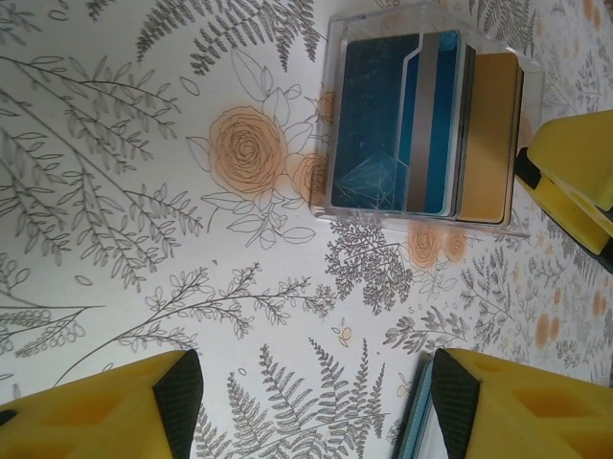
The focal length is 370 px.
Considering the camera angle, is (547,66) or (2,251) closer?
(2,251)

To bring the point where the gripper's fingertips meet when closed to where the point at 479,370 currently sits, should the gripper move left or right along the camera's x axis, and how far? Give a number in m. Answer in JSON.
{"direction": "right", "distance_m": 0.033}

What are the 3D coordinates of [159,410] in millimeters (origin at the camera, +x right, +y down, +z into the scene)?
(-29, 34, 70)

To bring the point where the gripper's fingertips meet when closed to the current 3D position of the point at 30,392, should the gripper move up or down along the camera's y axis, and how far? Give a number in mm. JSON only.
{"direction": "down", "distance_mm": 19}

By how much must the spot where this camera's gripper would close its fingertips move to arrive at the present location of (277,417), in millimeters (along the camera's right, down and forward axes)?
(-18, 60, 93)

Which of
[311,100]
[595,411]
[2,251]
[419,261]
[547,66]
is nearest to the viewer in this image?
[595,411]

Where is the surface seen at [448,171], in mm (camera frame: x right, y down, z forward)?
(64, -27, 173)

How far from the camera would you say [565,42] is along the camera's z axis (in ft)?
1.367

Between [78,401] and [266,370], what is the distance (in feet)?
0.395

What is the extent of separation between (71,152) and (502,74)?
19.3 cm

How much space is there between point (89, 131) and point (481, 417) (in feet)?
0.466

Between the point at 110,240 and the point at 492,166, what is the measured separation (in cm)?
17.6

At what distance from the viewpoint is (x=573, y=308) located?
483mm

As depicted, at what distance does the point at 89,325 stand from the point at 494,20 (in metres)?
0.361

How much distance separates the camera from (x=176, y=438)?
0.078 m

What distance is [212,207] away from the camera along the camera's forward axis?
0.522ft

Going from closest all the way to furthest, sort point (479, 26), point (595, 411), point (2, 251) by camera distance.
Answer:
point (595, 411), point (2, 251), point (479, 26)

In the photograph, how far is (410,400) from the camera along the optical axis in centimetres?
25.9

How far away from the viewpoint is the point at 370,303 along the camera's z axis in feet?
0.746

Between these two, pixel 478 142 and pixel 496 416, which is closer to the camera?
pixel 496 416

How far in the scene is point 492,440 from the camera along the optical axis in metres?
0.064

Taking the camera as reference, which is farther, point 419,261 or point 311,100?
point 419,261

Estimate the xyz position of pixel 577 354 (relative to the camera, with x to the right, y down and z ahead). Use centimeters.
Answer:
(36.4, 17.0, 50.3)

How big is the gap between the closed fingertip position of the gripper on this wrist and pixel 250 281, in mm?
85

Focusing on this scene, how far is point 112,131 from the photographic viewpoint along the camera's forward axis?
133 millimetres

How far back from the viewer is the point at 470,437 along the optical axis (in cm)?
7.2

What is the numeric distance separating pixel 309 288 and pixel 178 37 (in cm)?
12.9
